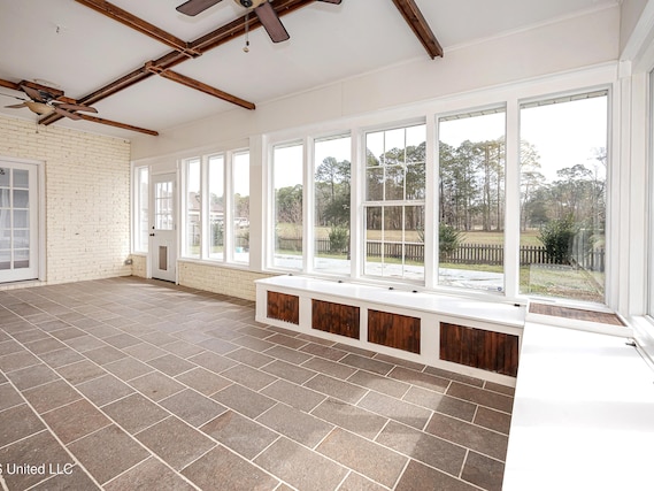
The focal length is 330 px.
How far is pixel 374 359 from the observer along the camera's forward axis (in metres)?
3.08

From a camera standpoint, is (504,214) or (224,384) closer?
(224,384)

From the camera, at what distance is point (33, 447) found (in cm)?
188

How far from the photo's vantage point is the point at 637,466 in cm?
95

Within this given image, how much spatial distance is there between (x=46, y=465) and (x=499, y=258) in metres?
3.67

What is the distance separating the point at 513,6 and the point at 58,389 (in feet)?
15.3

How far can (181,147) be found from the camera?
6402mm

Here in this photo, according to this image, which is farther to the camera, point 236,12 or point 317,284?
point 317,284

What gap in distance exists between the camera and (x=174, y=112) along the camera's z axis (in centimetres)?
564

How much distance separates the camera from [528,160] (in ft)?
10.1

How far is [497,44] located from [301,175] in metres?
2.82

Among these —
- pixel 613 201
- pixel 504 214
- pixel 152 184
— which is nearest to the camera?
pixel 613 201

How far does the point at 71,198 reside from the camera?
6.75 meters

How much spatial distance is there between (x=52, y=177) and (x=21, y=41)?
3685 mm

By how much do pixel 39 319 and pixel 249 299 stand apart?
2593 mm

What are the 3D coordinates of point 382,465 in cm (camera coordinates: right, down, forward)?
(29, 115, 172)

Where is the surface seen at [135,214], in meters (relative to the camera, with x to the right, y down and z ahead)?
(-4.32, -0.70, 7.66)

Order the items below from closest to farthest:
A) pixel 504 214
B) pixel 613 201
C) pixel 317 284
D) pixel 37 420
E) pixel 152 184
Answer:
1. pixel 37 420
2. pixel 613 201
3. pixel 504 214
4. pixel 317 284
5. pixel 152 184

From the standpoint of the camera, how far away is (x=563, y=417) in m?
1.22

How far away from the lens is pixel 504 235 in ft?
10.5

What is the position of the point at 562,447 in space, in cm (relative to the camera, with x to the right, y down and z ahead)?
(77, 66, 104)

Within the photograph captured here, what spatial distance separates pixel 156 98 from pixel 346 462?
5.39 m

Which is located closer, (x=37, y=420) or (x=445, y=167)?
(x=37, y=420)
